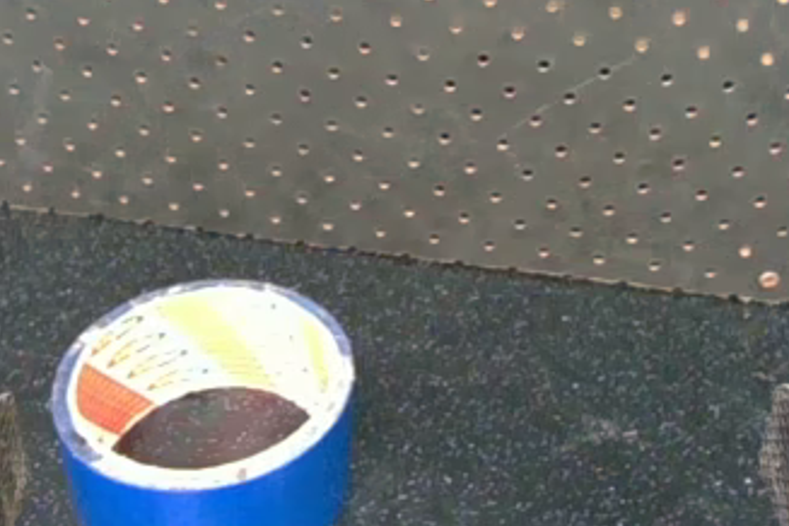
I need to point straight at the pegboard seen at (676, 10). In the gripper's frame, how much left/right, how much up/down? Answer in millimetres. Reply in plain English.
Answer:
In gripper coordinates, pointing the fingers straight at the pegboard seen at (676, 10) calls for a shift of 108 millimetres to the right and 23 millimetres down.
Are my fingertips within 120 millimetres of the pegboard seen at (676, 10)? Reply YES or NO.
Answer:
NO
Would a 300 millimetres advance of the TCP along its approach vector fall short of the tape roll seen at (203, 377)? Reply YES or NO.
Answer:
NO
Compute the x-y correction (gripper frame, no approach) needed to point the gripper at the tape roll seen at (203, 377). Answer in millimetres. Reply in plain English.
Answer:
Go 76 millimetres to the left and 141 millimetres down.
